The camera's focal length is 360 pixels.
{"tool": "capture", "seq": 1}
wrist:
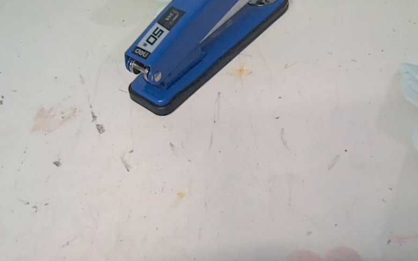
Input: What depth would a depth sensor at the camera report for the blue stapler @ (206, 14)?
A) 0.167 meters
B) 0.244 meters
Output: B
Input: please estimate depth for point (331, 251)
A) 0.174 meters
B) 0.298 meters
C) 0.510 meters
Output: A
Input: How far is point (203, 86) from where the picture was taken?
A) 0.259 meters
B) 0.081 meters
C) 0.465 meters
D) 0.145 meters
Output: A
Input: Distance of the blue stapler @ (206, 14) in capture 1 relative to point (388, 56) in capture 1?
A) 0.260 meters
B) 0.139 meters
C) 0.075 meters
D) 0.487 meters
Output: B
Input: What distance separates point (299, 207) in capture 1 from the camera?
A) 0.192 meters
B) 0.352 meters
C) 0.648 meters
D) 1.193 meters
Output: A
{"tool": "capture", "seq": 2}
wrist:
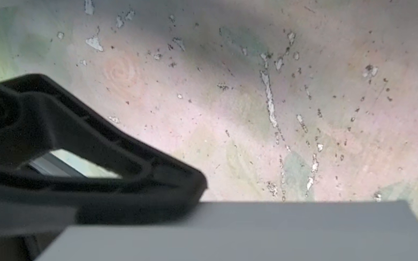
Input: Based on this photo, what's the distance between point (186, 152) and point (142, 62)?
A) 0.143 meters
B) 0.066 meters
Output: B
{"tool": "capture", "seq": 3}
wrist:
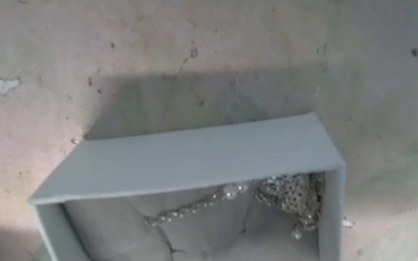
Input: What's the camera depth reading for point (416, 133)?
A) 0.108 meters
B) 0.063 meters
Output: A
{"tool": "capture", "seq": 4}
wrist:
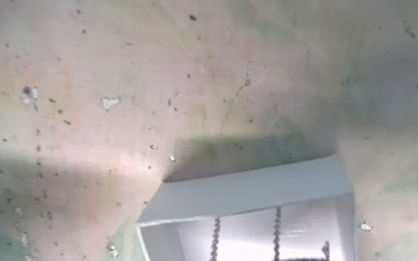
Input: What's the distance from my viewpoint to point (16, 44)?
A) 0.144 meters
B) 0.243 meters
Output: A
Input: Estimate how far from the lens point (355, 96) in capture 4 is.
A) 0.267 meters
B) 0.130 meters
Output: B
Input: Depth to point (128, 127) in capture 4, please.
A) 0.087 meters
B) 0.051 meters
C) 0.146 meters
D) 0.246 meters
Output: C
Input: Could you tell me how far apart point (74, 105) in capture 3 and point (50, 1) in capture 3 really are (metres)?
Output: 0.027 meters.
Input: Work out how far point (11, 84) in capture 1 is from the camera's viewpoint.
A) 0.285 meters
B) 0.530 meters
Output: A
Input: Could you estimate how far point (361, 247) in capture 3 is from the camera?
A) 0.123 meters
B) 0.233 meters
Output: A
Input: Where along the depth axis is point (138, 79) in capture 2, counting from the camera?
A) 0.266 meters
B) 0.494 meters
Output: A
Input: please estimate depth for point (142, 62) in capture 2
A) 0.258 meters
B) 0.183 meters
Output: A
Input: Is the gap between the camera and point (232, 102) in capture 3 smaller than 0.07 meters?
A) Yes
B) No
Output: B
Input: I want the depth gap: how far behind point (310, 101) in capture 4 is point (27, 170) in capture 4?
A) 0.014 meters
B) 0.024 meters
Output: B
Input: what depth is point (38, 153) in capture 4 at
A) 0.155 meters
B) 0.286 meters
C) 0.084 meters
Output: A
